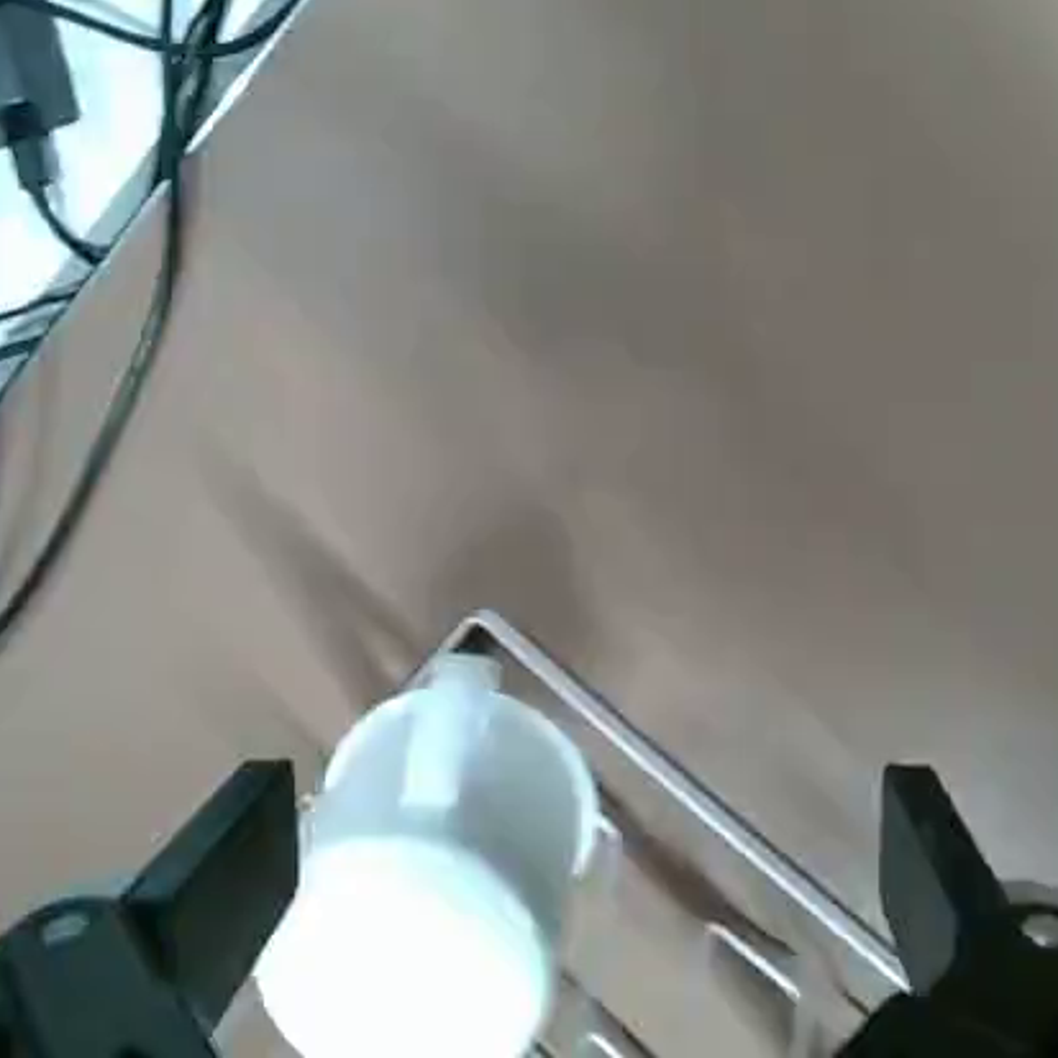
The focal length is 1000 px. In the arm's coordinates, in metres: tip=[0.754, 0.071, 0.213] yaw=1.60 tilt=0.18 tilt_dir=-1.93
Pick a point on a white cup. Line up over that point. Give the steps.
White cup: pixel (431, 869)
Going straight down, the gripper lands at: (729, 563)
Offset right in the image ~ -0.047 m
Offset up in the image ~ -0.041 m
Image right, in the arm's axes = (cos(yaw), sin(yaw)) = (cos(1.60), sin(1.60)) = (-0.029, 1.000)
Image up, in the arm's axes = (-sin(yaw), cos(yaw)) = (-1.000, -0.029)
Move = offset right * image right + offset up * image up = -0.047 * (-0.029, 1.000) + (-0.041) * (-1.000, -0.029) = (0.042, -0.046) m
Target = tip + move = (0.754, 0.071) + (0.042, -0.046) = (0.796, 0.025) m
Distance to move = sqrt(0.042**2 + (-0.046)**2) = 0.062 m
Lined up before moving (within 0.02 m)? 0.062 >= 0.02, so no
